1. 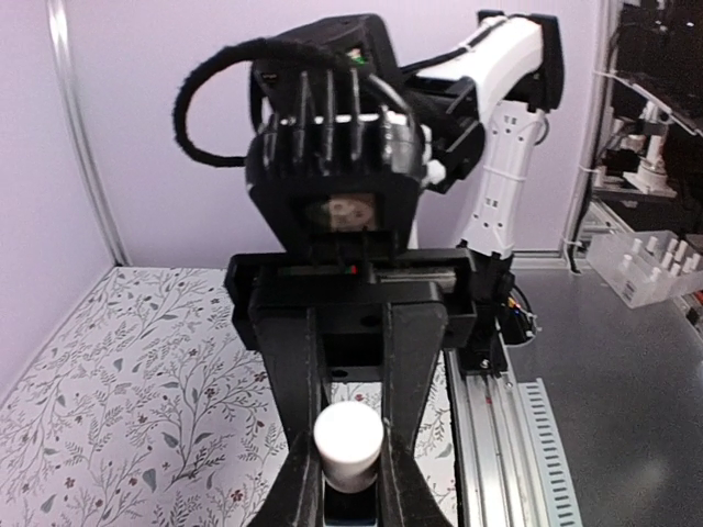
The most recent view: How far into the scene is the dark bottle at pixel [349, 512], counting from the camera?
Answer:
3.2 inches
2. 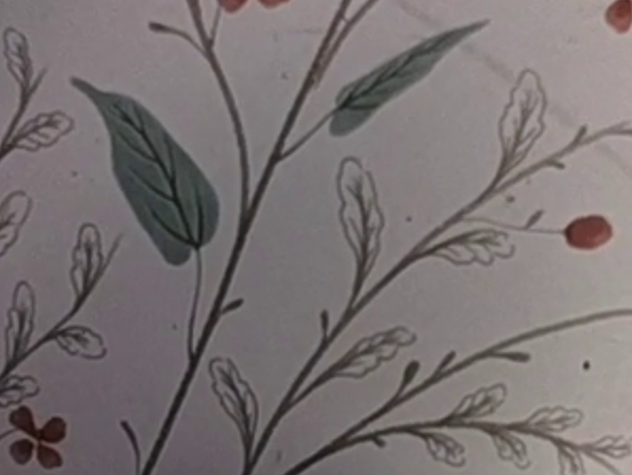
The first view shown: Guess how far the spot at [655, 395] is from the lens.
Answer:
15.6 inches
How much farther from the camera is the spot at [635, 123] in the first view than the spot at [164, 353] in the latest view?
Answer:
16.3 inches
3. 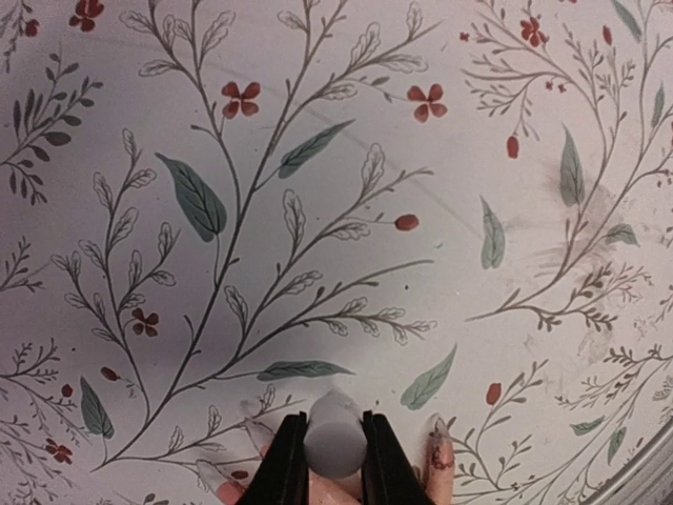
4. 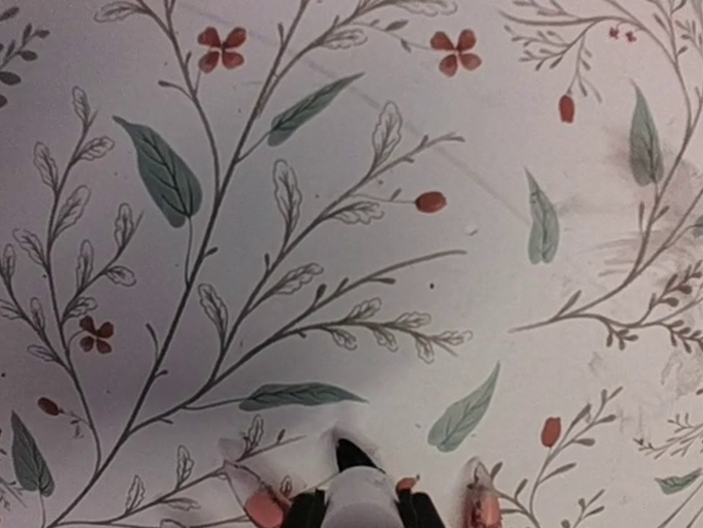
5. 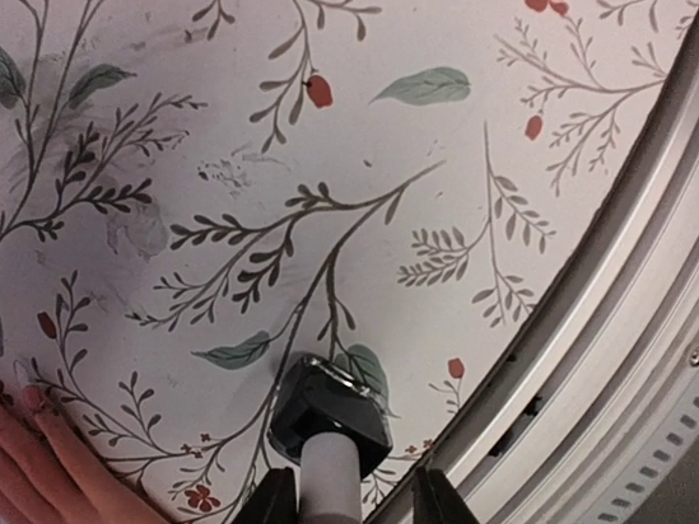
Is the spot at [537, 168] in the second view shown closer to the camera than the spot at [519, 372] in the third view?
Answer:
yep
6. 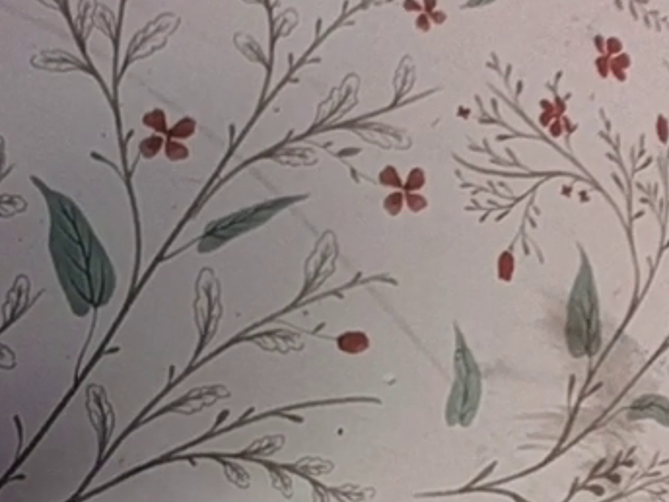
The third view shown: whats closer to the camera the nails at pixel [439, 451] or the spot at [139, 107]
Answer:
the spot at [139, 107]
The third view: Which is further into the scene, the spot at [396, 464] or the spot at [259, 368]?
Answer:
the spot at [259, 368]
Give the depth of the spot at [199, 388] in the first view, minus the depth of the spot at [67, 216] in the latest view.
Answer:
13.0 inches
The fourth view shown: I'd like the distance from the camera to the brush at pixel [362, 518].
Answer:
3.0 inches
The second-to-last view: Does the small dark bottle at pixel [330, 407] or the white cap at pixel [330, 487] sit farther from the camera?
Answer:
the small dark bottle
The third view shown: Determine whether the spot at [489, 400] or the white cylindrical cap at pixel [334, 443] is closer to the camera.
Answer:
the white cylindrical cap at pixel [334, 443]
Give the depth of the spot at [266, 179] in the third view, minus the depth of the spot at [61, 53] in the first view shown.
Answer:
-16.5 inches
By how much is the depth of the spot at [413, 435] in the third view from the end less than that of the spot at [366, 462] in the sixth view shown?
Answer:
1.1 inches
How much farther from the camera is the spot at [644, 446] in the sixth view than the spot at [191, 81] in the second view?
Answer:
3.0 inches
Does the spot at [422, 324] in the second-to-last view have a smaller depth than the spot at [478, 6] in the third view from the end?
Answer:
nope
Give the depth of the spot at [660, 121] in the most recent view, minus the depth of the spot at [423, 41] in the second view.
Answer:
3.7 inches
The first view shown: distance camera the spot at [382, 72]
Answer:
6.5 inches
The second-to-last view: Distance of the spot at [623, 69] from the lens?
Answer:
4.9 inches
